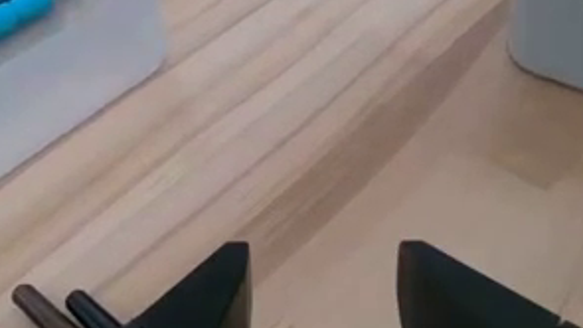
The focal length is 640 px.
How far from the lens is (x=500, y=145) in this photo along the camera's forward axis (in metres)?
0.308

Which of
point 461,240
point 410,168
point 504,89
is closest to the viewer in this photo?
point 461,240

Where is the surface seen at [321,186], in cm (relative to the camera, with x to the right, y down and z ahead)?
(1.4, 1.1, 30.2)

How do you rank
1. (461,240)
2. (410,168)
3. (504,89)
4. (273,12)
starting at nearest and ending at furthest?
(461,240), (410,168), (504,89), (273,12)

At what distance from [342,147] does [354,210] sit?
4.0cm

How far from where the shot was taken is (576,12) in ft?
0.963

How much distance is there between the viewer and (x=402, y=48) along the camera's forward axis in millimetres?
365

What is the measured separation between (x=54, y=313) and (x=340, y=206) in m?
0.132

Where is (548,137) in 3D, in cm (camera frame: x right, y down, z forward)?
(12.2, -1.3, 30.8)

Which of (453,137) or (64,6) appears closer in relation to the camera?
(453,137)

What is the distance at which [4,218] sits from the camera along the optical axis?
309 millimetres

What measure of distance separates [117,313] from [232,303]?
200 mm

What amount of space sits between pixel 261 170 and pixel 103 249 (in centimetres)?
8.3

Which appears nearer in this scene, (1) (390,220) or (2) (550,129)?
(1) (390,220)

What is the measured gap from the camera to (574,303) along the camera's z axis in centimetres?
25.0

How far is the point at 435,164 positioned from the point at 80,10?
258 millimetres

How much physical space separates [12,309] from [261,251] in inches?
4.37

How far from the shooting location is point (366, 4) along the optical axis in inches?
15.65

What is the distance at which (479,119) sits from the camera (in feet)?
1.053

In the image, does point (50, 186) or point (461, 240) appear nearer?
point (461, 240)

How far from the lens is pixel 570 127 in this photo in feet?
1.022

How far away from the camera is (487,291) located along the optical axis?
84 mm

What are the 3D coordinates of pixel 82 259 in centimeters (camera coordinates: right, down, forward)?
(-9.5, 4.4, 28.8)
